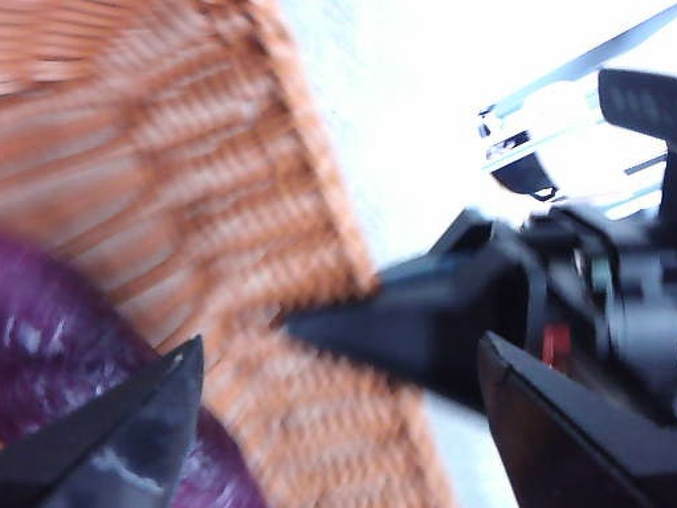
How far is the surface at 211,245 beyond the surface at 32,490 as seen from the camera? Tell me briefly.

Roughly 20.2cm.

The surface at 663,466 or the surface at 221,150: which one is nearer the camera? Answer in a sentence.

The surface at 663,466 is closest.

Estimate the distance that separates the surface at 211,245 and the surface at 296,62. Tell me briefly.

Close to 8.5cm.

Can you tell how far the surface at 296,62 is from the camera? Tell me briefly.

About 22.7cm.

